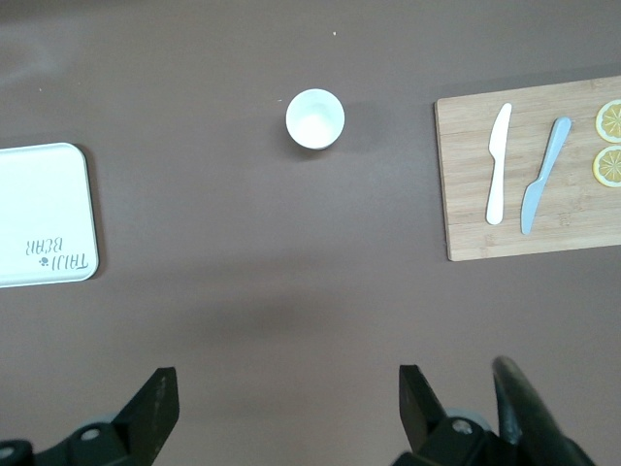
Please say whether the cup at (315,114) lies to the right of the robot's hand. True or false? true
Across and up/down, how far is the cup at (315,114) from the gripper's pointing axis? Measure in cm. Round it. right: 2 cm / up: 19 cm
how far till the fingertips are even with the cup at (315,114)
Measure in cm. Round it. approximately 41 cm
